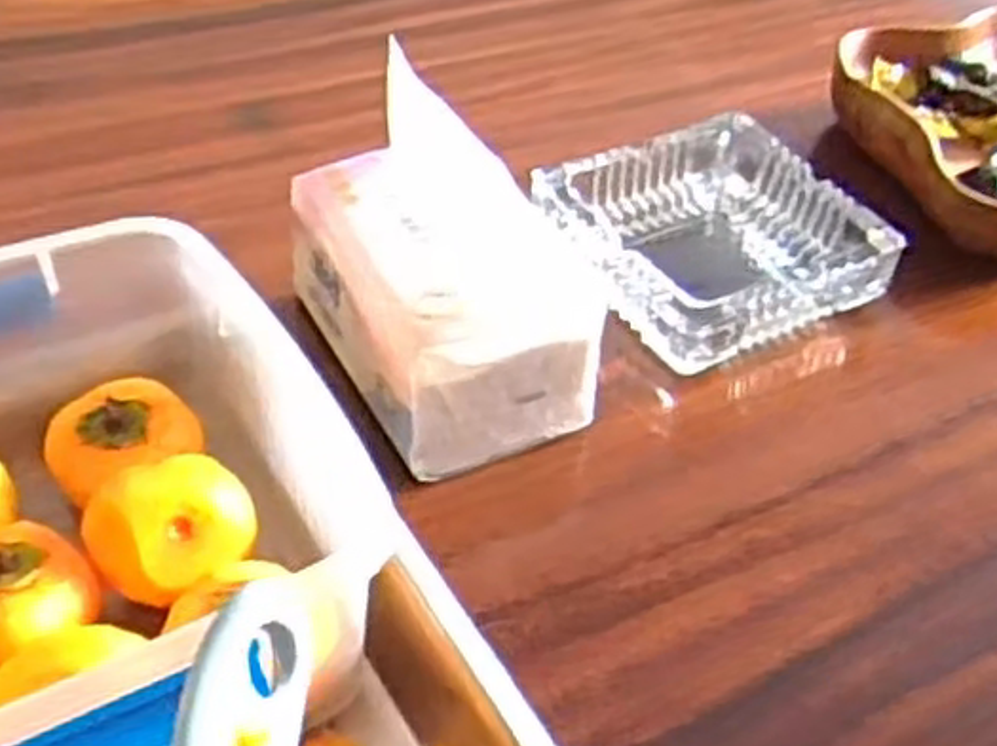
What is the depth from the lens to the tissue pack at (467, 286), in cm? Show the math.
Edges: (386, 93), (594, 416)
Physical span parallel to the image plane ≈ 18.3 cm
Span in the image = sqrt((594 - 386)^2 + (416 - 93)^2) = 384 px
Focal length ≈ 1220 px
Depth = focal length * physical span / span in the image = 1220 * 18.3 / 384 = 58.1 cm
